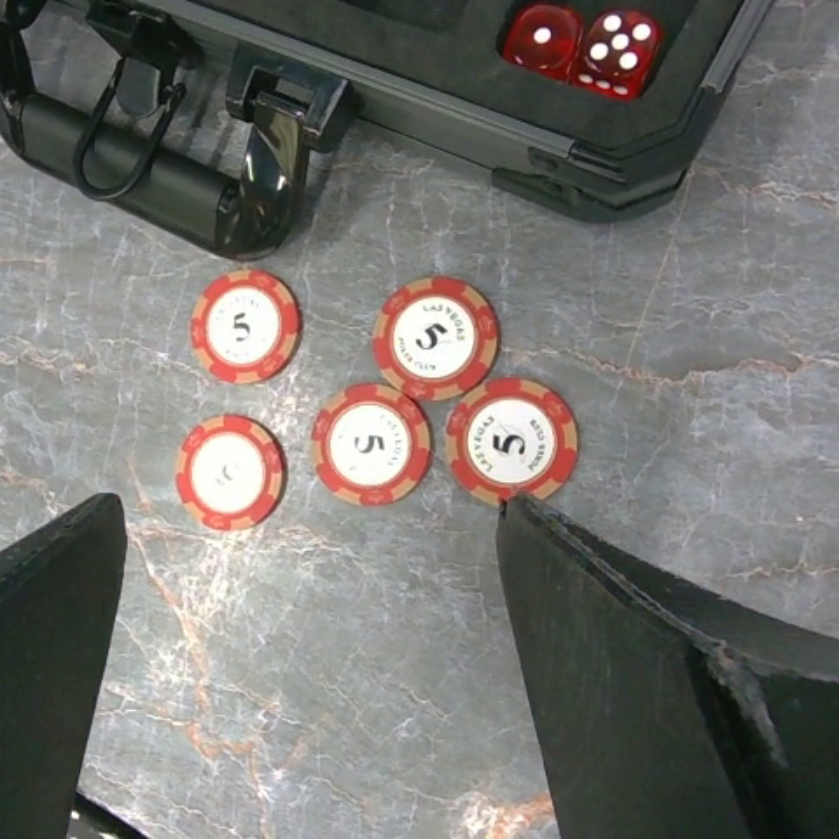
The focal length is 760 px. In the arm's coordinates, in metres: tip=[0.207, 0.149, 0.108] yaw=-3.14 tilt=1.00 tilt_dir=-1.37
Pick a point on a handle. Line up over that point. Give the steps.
Handle: pixel (231, 214)
Going straight down, the gripper lands at: (402, 498)
Offset right in the image ~ -0.050 m
Offset up in the image ~ 0.091 m
Image right, in the arm's axes = (cos(yaw), sin(yaw)) = (cos(-3.14), sin(-3.14)) = (-1.000, -0.002)
Image up, in the arm's axes = (-sin(yaw), cos(yaw)) = (0.002, -1.000)
Move = offset right * image right + offset up * image up = -0.050 * (-1.000, -0.002) + 0.091 * (0.002, -1.000) = (0.050, -0.091) m
Target = tip + move = (0.207, 0.149) + (0.050, -0.091) = (0.257, 0.058) m
Distance to move = sqrt(0.050**2 + (-0.091)**2) = 0.104 m
Lined up before the move (within 0.02 m)? 0.104 >= 0.02, so no
